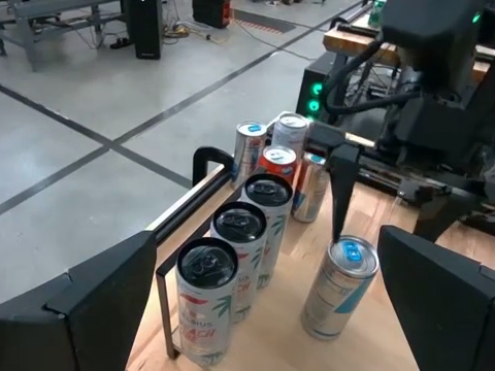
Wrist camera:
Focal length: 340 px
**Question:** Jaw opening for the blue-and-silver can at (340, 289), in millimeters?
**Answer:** about 49mm

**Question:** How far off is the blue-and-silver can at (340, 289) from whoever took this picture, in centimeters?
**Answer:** about 34.3cm

